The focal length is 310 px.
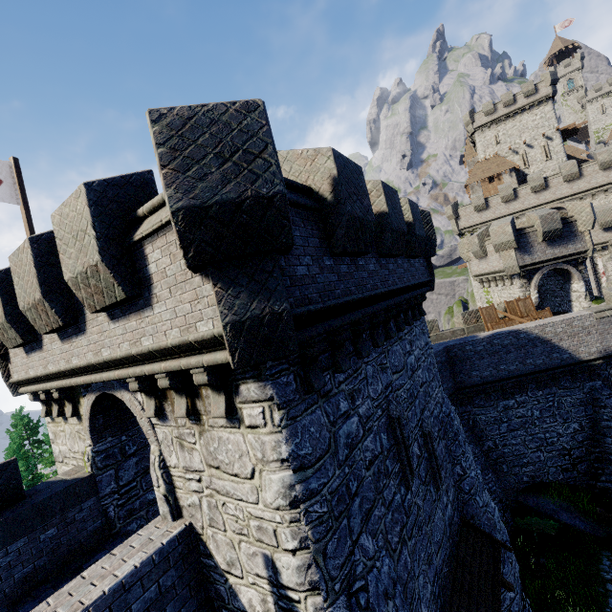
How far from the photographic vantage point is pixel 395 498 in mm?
6781

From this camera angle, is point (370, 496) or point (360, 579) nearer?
point (360, 579)

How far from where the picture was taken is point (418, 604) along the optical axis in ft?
21.8

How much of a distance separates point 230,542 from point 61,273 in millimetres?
6059

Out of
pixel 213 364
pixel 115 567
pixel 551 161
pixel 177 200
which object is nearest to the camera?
pixel 177 200

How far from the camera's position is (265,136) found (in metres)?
3.67

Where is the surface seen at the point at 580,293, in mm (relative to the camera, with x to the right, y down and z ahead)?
(19316, -907, 21500)

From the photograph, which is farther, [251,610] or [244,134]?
[251,610]

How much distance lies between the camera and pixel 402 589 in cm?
619

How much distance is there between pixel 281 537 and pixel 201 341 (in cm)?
318

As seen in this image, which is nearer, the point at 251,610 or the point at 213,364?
the point at 213,364

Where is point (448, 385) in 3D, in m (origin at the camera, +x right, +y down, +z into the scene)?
(7.96, 4.44, 17.03)

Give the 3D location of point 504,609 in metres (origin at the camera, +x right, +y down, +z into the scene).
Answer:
(6.72, 10.29, 10.37)

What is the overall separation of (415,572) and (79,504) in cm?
799

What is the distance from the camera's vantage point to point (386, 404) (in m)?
7.45

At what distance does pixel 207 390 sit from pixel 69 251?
3210 mm

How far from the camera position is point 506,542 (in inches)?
450

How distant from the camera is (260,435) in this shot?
4.54 metres

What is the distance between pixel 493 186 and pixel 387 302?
50.4m

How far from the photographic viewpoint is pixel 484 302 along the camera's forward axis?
4041 cm

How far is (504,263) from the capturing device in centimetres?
2188

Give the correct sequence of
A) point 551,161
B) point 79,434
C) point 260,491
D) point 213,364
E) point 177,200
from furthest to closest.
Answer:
point 551,161
point 79,434
point 260,491
point 213,364
point 177,200

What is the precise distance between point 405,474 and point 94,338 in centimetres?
753
